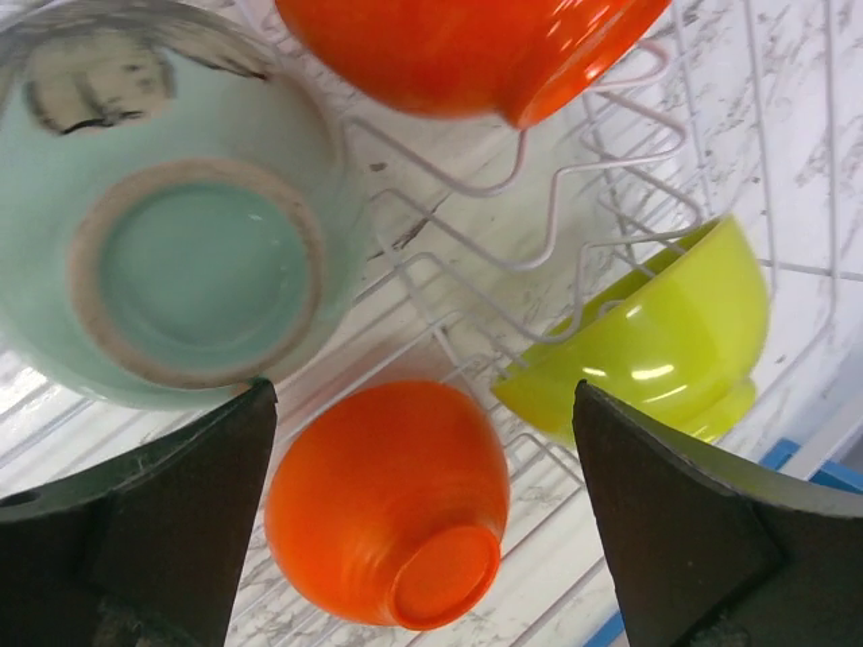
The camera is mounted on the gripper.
Compared with the fingertips, the dish rack seen at x=540, y=202 sits off to the side by 2.3 in to the right.
